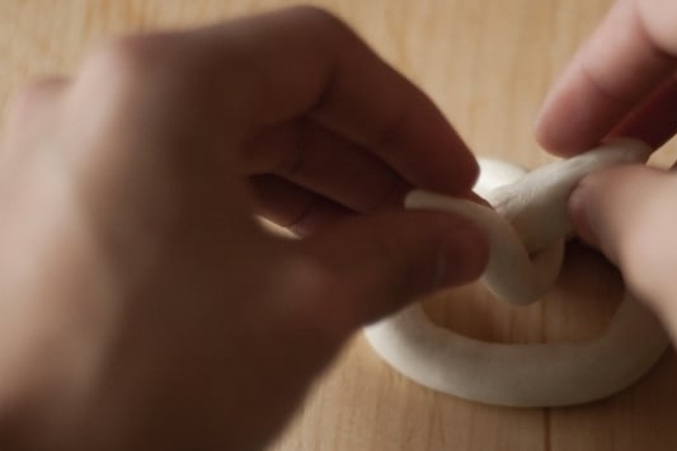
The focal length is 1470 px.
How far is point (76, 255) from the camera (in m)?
0.326
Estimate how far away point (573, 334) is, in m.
0.460
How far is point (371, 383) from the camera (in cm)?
45.4
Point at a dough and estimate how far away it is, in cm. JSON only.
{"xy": [523, 282], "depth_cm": 42.6}
